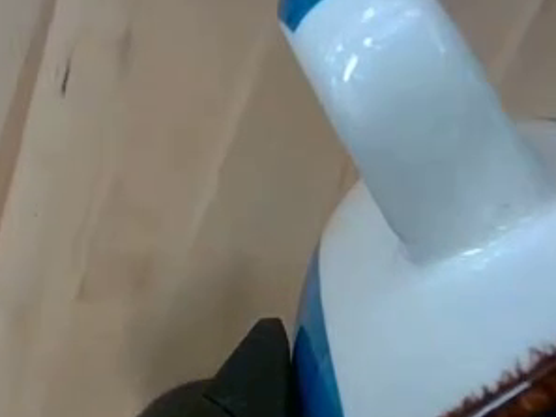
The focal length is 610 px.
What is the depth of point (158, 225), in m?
0.27
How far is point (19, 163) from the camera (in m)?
0.27
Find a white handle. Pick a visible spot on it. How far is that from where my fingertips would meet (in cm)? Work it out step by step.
Where the fingertips would meet: pixel (307, 351), depth ≈ 11.0 cm
White handle: pixel (453, 174), depth ≈ 6.2 cm
Forward = object depth − fingertip depth = 6.2 − 11.0 = -4.8 cm
Right of the fingertips ≈ 1.1 cm
Down from the fingertips ≈ -2.6 cm
Total distance = √(forward² + right² + down²) = √((-4.8)² + 1.1² + (-2.6)²) = 5.6 cm
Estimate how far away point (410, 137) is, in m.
0.06
